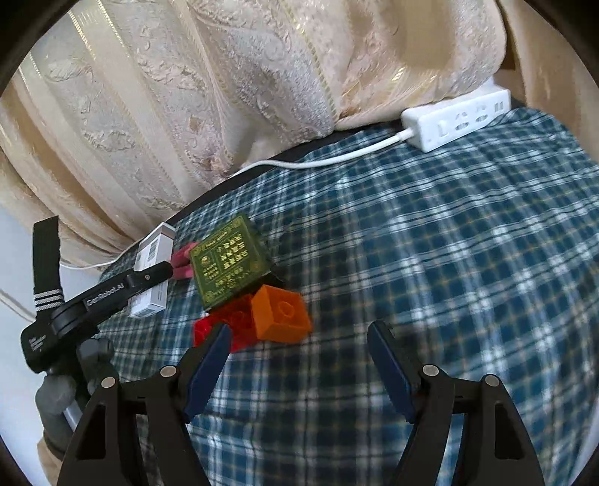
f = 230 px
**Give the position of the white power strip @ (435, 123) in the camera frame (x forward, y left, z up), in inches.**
(6.9, -5.4, 5.6)

